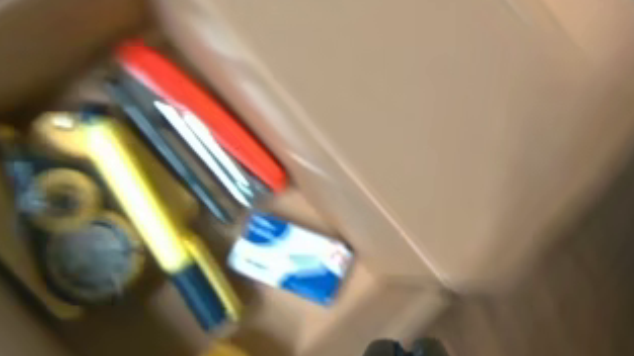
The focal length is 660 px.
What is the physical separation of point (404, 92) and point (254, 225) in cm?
11.0

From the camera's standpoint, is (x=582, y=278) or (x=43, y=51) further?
(x=582, y=278)

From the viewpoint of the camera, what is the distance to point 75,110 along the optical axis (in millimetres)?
339

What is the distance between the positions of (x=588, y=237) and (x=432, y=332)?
10.9cm

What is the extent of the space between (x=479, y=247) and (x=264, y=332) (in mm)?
129

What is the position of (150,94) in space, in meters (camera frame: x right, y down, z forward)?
(-0.081, -0.042, 0.335)

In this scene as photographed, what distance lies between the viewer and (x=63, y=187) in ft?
1.019

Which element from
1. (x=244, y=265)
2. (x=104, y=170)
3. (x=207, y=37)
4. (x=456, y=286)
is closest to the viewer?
(x=456, y=286)

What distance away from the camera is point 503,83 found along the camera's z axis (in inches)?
10.91

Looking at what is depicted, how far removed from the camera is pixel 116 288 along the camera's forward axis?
310mm

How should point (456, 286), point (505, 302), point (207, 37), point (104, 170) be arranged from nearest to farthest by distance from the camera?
point (456, 286) → point (207, 37) → point (104, 170) → point (505, 302)

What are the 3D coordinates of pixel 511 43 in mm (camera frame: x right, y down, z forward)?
(87, -60, 282)

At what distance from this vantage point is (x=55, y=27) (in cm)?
28.7

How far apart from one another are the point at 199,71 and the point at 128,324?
12.9cm

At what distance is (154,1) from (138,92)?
46 mm

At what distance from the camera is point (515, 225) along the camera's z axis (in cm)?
26.4

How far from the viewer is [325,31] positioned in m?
0.266

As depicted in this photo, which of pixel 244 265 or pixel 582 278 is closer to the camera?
pixel 244 265

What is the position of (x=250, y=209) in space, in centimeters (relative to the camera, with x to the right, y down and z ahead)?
(-3.2, 1.6, 34.0)

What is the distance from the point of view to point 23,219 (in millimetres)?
306

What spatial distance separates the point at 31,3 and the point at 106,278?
0.123 m

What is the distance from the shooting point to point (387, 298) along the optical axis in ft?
1.024
